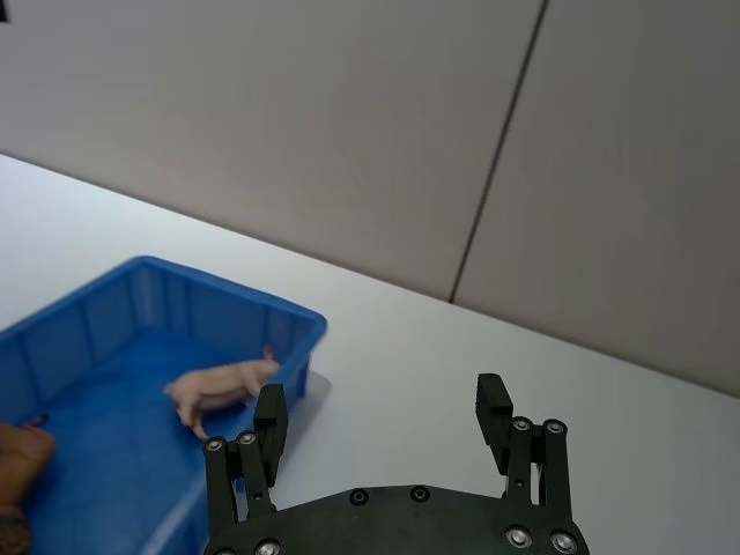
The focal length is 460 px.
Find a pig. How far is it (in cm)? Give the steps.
Position in the image: (221, 385)
Edge pixels: (179, 417), (248, 361)
Size in pixels = sqrt((248 - 179)^2 + (417 - 361)^2) = 89 px
Actual size ≈ 6.4 cm
Distance from the camera = focal length * actual size / size in pixels = 460 * 6.4 / 89 = 33.1 cm
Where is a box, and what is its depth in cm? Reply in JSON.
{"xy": [81, 325], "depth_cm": 33.1}
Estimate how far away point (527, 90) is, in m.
0.422
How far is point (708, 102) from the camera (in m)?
0.380
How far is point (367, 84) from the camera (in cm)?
46.5
